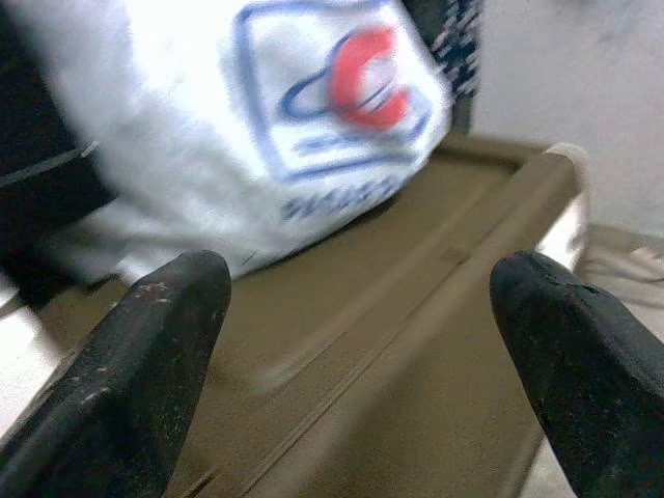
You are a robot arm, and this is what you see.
**Question:** Can you tell how far point column 155, row 173 is from the camera?
**Answer:** The camera's distance to point column 155, row 173 comes out to 240 millimeters.

**Question:** Camera distance of point column 494, row 171?
**Answer:** Point column 494, row 171 sits 393 millimeters from the camera.

**Question:** Camera distance of point column 196, row 388?
**Answer:** Relative to the camera, point column 196, row 388 sits at a depth of 84 millimeters.

**Question:** Could you estimate how far point column 390, row 435 is from the camera?
**Answer:** The photo places point column 390, row 435 at a depth of 209 millimeters.

**Question:** Between point column 309, row 216 and point column 310, row 389, which is further from where the shot was taken?
**Answer:** Checking point column 310, row 389 against point column 309, row 216, the farther from the camera turns out to be point column 309, row 216.

**Question:** Check: point column 106, row 197 nearer than 140 millimeters to camera? Reply YES or NO.
**Answer:** NO

